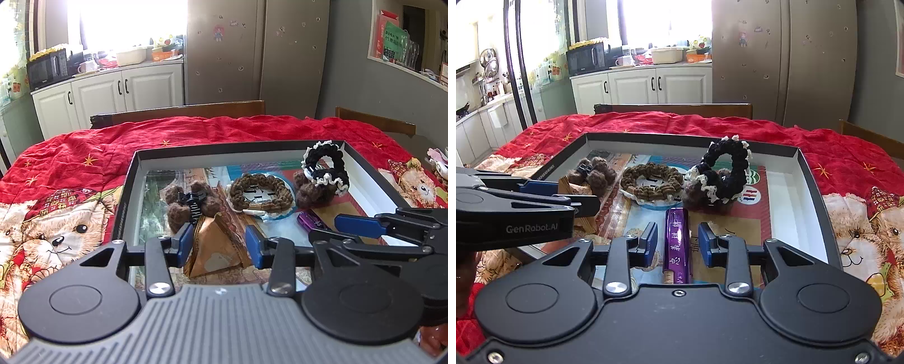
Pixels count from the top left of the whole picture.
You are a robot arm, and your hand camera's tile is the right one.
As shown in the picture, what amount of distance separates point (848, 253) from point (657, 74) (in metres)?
1.656

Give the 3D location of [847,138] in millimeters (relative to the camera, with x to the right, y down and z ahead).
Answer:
(362, -80, 334)

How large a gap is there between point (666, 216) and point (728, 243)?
110 mm

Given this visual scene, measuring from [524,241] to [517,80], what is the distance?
1893mm

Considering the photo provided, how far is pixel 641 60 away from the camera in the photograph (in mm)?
1607

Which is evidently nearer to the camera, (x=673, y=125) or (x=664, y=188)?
(x=664, y=188)

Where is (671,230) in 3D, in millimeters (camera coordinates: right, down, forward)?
(-7, 46, 175)

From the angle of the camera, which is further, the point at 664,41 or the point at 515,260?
the point at 664,41

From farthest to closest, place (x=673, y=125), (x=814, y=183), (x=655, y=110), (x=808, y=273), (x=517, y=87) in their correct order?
(x=517, y=87)
(x=655, y=110)
(x=673, y=125)
(x=814, y=183)
(x=808, y=273)

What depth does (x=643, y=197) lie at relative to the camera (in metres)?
0.204

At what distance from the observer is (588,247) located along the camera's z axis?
80mm

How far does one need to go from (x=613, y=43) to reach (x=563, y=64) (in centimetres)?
57.3

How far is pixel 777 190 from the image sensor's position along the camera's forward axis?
22.1 cm

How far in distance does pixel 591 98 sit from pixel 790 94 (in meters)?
1.669

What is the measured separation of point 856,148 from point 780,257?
1.303 ft

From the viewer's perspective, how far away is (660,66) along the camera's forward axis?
57.56 inches

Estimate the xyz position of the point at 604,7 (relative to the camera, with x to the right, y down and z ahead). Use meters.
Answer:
(-0.769, -1.754, 1.520)

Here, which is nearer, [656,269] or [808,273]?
[808,273]

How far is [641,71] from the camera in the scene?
1.513 metres

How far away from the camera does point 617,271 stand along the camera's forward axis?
0.208ft

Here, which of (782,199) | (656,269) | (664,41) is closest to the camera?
(656,269)

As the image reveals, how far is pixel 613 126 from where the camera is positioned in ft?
1.359

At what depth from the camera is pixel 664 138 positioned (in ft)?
0.926
